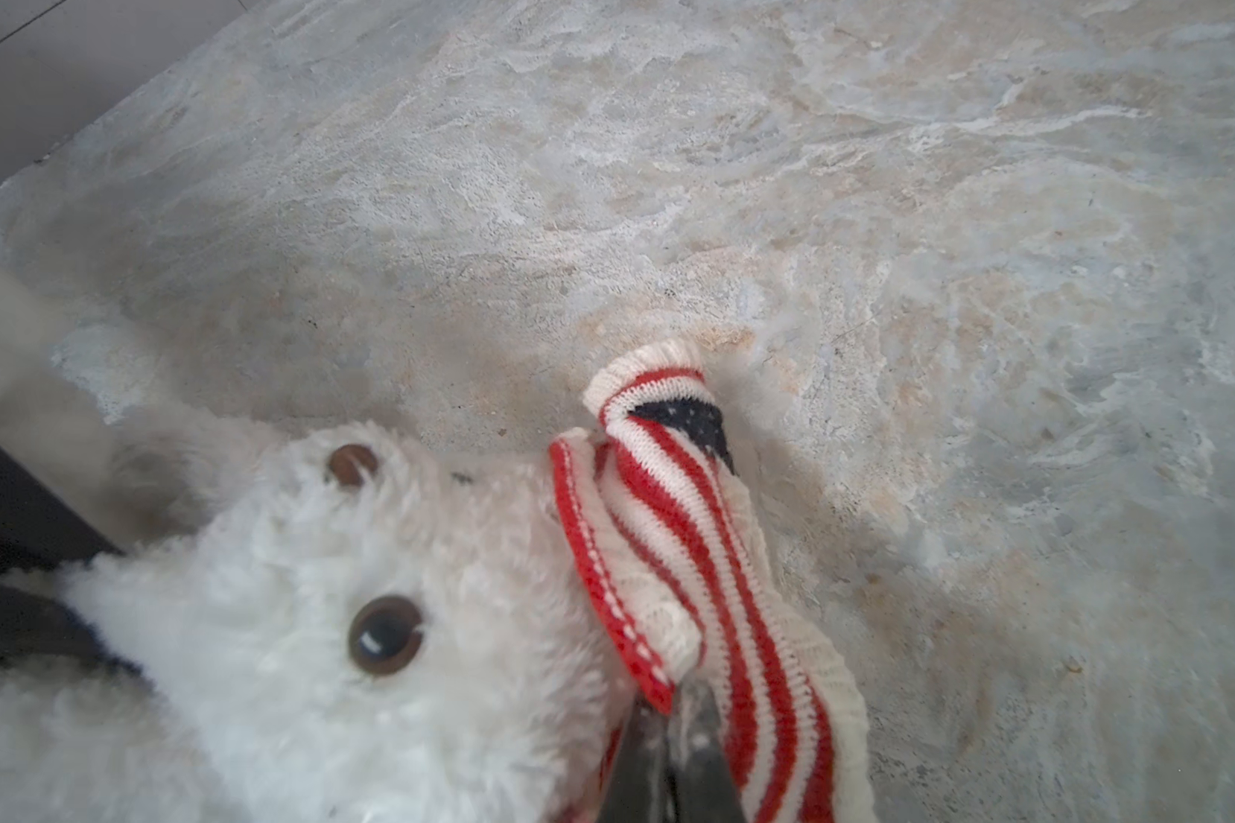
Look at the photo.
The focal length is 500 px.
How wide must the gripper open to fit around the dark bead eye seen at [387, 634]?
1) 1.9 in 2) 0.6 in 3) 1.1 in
2) 0.6 in
